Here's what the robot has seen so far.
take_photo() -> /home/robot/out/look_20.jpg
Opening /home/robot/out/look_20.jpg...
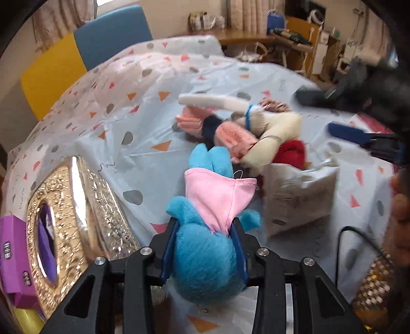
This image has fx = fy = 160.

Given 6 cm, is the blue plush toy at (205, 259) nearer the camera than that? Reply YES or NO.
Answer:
NO
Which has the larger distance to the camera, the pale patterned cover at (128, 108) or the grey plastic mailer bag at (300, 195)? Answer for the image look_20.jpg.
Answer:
The pale patterned cover
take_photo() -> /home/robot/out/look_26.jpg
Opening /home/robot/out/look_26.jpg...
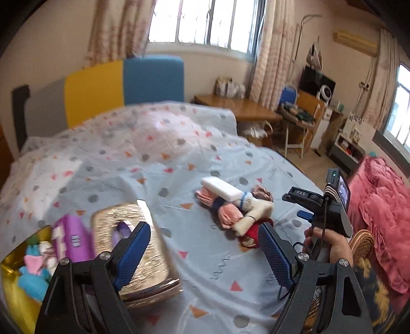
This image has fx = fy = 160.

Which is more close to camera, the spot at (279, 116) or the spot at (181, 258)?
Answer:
The spot at (181, 258)
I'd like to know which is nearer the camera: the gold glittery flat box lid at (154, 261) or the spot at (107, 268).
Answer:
The spot at (107, 268)
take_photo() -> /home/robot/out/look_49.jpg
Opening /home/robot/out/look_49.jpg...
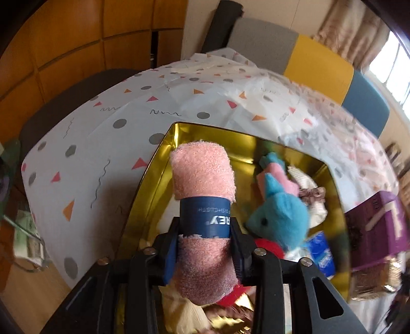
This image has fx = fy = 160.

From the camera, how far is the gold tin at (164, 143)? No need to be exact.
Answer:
20 cm
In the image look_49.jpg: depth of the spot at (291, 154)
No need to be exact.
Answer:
23 cm
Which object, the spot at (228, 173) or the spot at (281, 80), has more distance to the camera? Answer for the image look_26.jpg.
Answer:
The spot at (281, 80)
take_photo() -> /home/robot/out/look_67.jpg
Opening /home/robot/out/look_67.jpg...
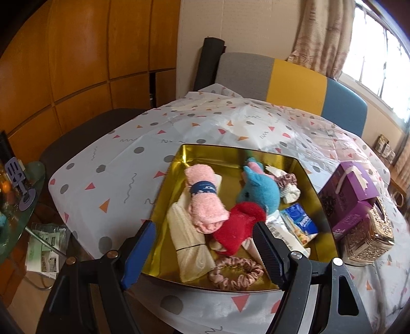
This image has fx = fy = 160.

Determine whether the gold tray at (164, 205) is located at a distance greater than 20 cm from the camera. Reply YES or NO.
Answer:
YES
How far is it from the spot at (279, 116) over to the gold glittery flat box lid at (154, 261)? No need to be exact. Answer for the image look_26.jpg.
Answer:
124 cm
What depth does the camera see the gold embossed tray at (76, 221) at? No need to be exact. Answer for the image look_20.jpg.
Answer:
9 cm
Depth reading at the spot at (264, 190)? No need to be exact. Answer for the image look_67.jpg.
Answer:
22 cm
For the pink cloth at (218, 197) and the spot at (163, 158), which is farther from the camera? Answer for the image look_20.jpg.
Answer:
The spot at (163, 158)
